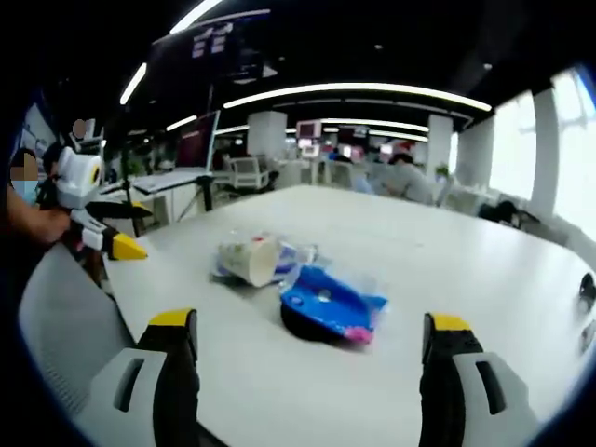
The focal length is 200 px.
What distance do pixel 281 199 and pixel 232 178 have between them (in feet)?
9.904

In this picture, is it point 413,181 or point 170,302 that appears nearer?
point 170,302

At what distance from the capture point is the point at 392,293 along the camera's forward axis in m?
0.308

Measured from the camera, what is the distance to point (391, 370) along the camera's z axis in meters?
0.172

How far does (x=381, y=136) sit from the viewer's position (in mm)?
5290

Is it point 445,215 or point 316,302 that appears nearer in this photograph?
point 316,302

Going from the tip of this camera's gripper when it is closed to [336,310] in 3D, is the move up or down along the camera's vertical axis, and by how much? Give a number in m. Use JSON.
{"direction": "down", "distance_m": 0.055}

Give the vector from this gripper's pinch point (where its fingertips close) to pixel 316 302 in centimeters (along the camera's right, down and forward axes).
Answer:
(0.2, 4.6, 12.1)

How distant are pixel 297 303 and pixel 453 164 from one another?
6.323 meters

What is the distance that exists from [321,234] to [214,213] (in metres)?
0.415

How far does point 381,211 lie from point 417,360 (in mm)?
668

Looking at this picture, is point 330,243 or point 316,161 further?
point 316,161

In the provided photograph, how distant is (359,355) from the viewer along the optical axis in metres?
0.198

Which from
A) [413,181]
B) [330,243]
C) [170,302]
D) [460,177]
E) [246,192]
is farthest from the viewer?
[460,177]

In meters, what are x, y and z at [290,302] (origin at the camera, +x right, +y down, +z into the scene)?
(-0.021, 0.097, 0.240)

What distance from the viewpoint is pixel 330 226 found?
1.962 ft

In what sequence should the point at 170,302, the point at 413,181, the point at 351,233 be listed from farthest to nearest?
the point at 413,181 > the point at 351,233 > the point at 170,302

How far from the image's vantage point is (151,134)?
3538 millimetres

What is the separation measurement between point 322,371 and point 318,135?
3.647m

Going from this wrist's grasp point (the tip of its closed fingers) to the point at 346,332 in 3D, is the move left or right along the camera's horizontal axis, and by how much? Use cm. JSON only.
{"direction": "right", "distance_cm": 3.7}

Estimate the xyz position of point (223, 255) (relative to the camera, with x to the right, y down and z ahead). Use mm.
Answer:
(-145, 51, 322)

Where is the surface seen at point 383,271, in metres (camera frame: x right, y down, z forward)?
(0.157, 0.092, 0.376)

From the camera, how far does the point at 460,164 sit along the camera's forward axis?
416.7cm

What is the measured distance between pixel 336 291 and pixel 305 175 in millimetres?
3775

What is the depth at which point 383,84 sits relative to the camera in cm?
309.2

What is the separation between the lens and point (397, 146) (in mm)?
5226

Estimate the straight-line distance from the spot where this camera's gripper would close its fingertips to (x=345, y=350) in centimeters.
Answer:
13.2
